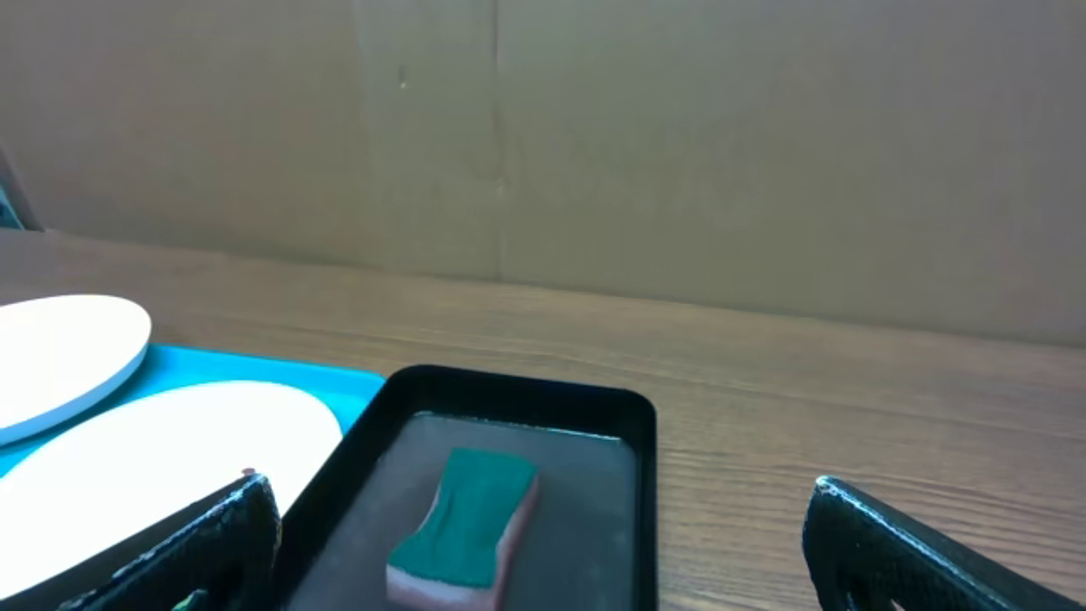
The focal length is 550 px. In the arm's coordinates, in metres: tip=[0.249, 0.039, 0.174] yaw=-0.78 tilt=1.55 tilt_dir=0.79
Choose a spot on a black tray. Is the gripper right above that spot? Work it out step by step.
Black tray: pixel (579, 426)
Spot straight below the gripper: below the picture
Error right in the picture ≈ 0.035 m
Error up in the picture ≈ 0.247 m
Picture right, in the arm's axes = (cos(yaw), sin(yaw)) = (cos(-0.78), sin(-0.78)) = (0.711, -0.703)
Picture up, in the arm's axes = (-sin(yaw), cos(yaw)) = (0.703, 0.711)
Move = error right · picture right + error up · picture up = 0.035 · (0.711, -0.703) + 0.247 · (0.703, 0.711) = (0.199, 0.151) m
Goal = tip + move = (0.249, 0.039) + (0.199, 0.151) = (0.448, 0.190) m
Distance to move = √(0.199² + 0.151²) = 0.250 m
Lined up (within 0.02 m)? 0.250 ≥ 0.02, so no
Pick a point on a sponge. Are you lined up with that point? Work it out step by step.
Sponge: pixel (447, 569)
Spot straight below the gripper: below the picture
Error right in the picture ≈ -0.038 m
Error up in the picture ≈ 0.111 m
Picture right, in the arm's axes = (cos(yaw), sin(yaw)) = (cos(-0.78), sin(-0.78)) = (0.711, -0.703)
Picture up, in the arm's axes = (-sin(yaw), cos(yaw)) = (0.703, 0.711)
Move = error right · picture right + error up · picture up = -0.038 · (0.711, -0.703) + 0.111 · (0.703, 0.711) = (0.051, 0.106) m
Goal = tip + move = (0.249, 0.039) + (0.051, 0.106) = (0.300, 0.145) m
Distance to move = √(0.051² + 0.106²) = 0.118 m
Lined up (within 0.02 m)? 0.118 ≥ 0.02, so no
